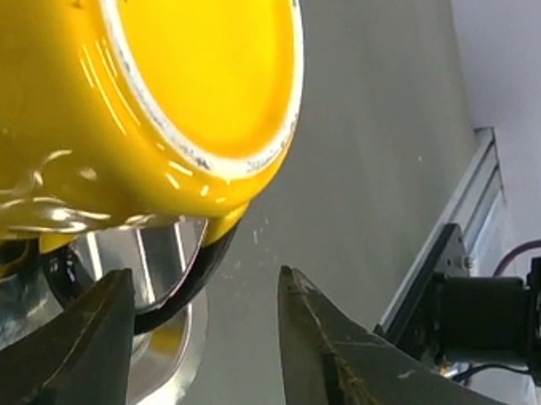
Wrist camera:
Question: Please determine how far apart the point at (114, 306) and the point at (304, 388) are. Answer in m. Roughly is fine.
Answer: 0.04 m.

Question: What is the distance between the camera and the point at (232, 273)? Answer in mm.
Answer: 273 mm.

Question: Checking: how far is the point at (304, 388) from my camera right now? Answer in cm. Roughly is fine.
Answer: 10 cm.

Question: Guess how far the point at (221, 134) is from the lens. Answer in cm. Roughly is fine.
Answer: 12 cm.

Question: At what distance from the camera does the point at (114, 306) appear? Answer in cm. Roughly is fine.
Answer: 12 cm.

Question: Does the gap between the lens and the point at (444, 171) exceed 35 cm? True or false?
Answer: True.

